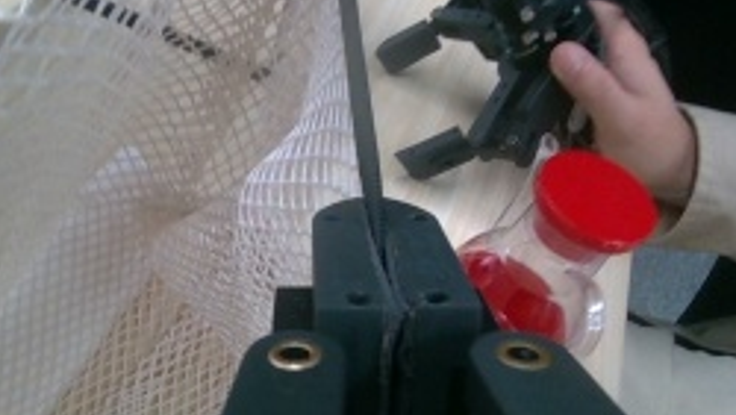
Depth estimate for the spot at pixel 157,269, please. (Unit: mm) A rough figure will do. Digits only.

288

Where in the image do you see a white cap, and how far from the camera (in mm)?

can't see any white cap

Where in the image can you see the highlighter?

not in this picture

What's the distance to the spot at pixel 395,119 from the camera position, in mm? A rough figure will do. Digits only.

416

Any red cap in view? (yes/no)

yes

